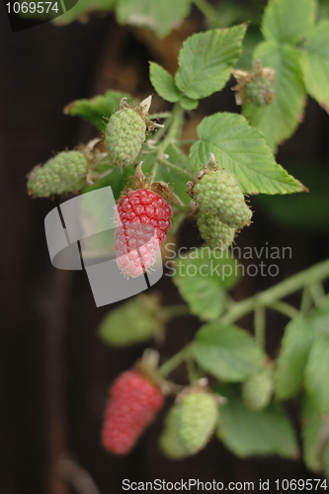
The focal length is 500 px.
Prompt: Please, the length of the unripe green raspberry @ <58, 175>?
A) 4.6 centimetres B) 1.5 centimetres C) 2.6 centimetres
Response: C

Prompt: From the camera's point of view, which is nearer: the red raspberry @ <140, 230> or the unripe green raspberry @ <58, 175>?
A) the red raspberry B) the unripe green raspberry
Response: A

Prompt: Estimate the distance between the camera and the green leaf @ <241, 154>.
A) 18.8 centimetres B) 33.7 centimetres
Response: A

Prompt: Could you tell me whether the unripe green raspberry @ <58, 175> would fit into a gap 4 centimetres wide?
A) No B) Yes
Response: B

